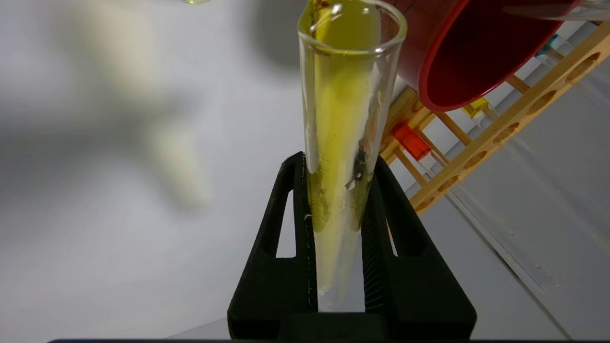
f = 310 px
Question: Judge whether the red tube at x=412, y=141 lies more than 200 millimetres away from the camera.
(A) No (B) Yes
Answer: (B) Yes

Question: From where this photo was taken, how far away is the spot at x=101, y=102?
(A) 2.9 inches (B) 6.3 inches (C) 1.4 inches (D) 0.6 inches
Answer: (B) 6.3 inches

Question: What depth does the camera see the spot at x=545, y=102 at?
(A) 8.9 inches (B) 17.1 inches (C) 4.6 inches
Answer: (A) 8.9 inches

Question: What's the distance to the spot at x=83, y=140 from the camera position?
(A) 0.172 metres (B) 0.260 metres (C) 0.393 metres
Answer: (A) 0.172 metres

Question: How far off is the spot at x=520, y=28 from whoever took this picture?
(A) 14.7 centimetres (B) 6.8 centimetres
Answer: (A) 14.7 centimetres

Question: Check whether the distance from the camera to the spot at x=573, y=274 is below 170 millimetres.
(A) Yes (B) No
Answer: (B) No

